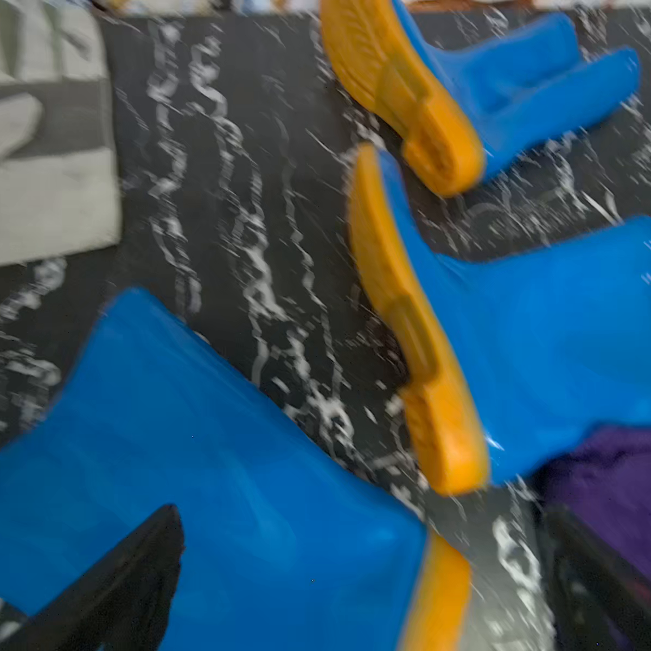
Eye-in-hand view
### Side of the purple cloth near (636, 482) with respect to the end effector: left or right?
Looks like right.

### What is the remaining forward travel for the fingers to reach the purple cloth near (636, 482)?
The purple cloth near (636, 482) is 0.130 m ahead.

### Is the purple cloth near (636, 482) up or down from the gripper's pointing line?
It's down.

